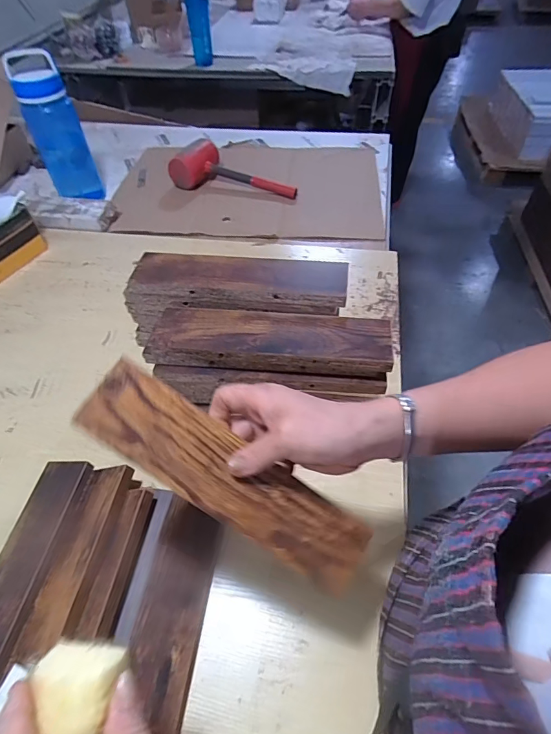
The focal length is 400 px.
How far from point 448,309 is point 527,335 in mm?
362

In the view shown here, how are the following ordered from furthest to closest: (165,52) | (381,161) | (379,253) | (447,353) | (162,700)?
(165,52) > (447,353) > (381,161) > (379,253) > (162,700)

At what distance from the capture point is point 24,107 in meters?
0.85

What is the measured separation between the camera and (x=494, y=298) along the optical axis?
6.590 feet

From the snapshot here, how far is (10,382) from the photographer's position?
61.5 centimetres

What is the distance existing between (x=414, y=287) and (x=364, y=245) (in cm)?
141.7

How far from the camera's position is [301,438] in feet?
0.94

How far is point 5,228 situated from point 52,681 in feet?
2.52

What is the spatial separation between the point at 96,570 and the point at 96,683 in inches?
8.22

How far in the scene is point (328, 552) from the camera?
32.3 cm

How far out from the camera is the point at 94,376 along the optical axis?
62.1 cm

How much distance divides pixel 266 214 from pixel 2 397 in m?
0.69

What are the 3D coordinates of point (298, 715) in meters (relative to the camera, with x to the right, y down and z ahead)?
(0.020, 0.307, 0.357)

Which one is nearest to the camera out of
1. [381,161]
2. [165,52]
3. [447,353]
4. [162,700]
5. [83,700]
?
[83,700]

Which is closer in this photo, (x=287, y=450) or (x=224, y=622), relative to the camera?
(x=287, y=450)

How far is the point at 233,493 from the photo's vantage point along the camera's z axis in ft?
1.02

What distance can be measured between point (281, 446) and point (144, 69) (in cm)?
221.6

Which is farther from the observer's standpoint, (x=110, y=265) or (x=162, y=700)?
(x=110, y=265)

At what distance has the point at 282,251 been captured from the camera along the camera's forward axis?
0.81 m

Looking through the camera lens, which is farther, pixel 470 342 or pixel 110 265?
pixel 470 342

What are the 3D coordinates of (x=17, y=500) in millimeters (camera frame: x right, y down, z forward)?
(-315, 163, 494)

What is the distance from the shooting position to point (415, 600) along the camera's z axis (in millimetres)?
323

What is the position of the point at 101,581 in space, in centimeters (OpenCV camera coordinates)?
(-17.3, 21.3, 40.1)
